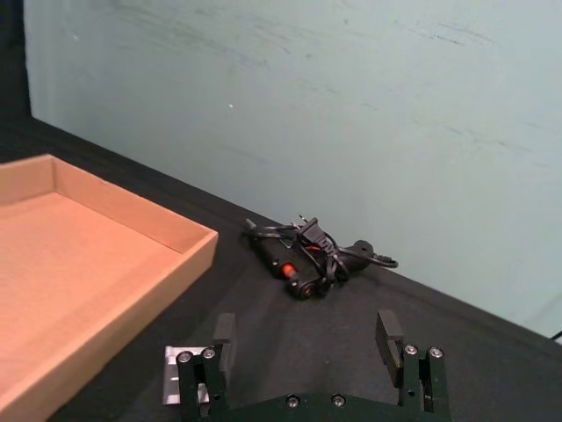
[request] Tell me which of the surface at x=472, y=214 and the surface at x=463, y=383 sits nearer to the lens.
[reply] the surface at x=463, y=383
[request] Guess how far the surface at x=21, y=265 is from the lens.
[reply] 0.268 m.
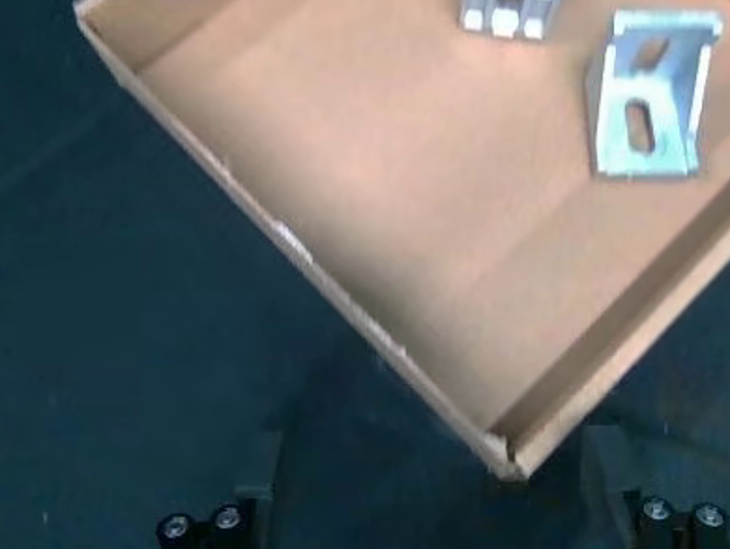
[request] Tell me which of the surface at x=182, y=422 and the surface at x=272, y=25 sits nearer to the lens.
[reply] the surface at x=182, y=422
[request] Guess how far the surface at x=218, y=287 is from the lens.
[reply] 0.250 m.
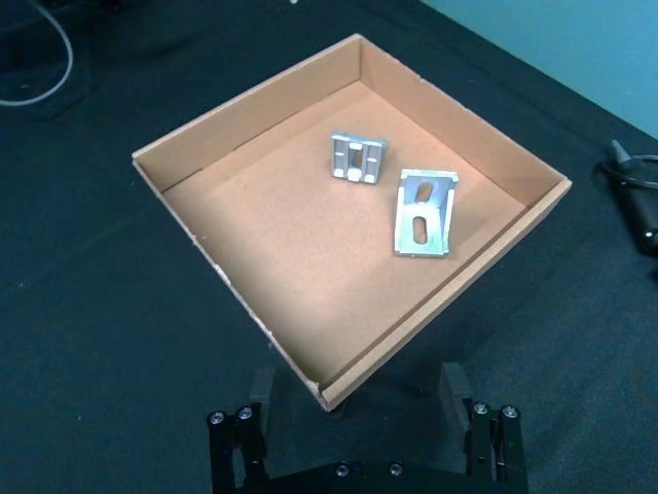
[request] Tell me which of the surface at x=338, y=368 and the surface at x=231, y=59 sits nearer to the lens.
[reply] the surface at x=338, y=368
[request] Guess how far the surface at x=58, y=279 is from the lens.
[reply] 0.265 m.
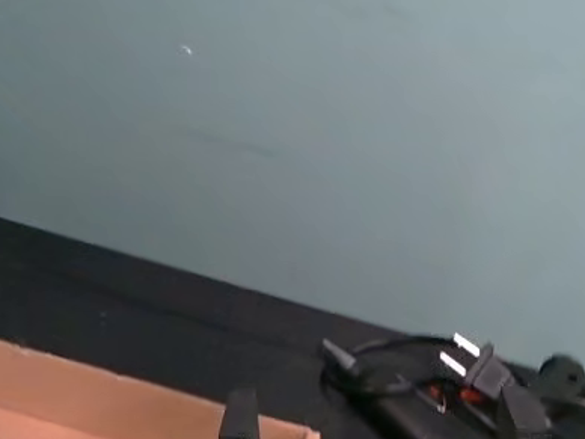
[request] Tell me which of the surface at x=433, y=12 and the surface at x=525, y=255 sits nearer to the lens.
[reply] the surface at x=433, y=12
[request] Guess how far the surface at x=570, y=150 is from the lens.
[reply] 0.597 m.
